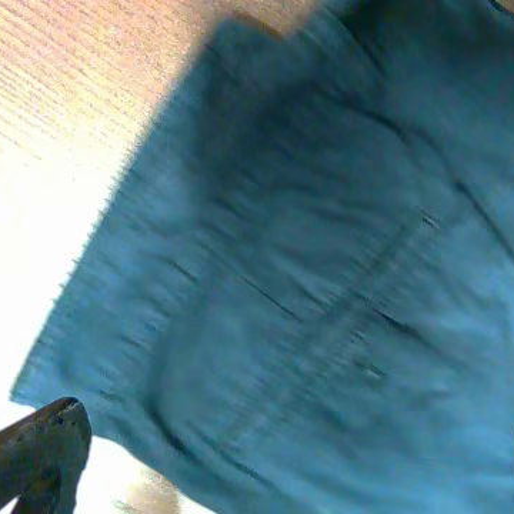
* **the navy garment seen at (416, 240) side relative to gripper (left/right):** Right
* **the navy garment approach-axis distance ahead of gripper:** 143 mm
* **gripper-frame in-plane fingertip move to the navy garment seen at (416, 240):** Right by 55 mm, down by 23 mm
